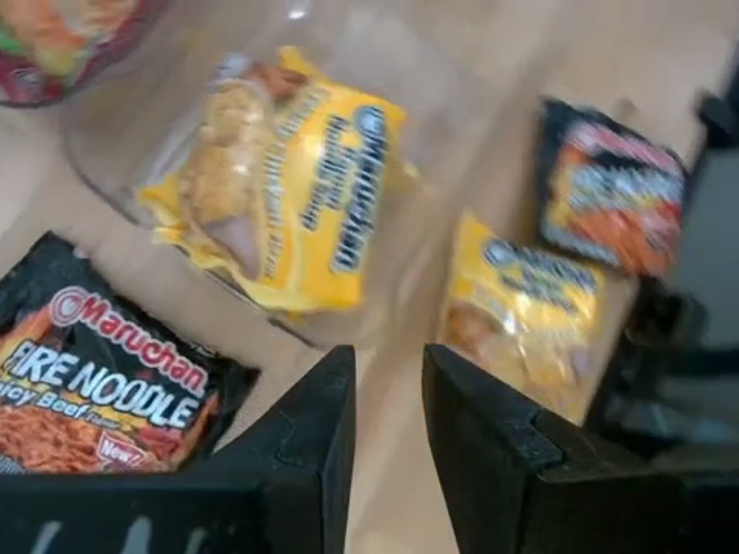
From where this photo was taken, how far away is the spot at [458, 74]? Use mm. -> 384mm.
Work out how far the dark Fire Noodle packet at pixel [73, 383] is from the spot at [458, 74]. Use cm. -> 33.3cm.
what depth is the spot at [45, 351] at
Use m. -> 0.257m.
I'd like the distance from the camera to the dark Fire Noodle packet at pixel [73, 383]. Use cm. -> 25.8cm.
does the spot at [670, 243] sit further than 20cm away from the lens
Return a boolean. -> True
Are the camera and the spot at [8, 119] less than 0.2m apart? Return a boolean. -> False
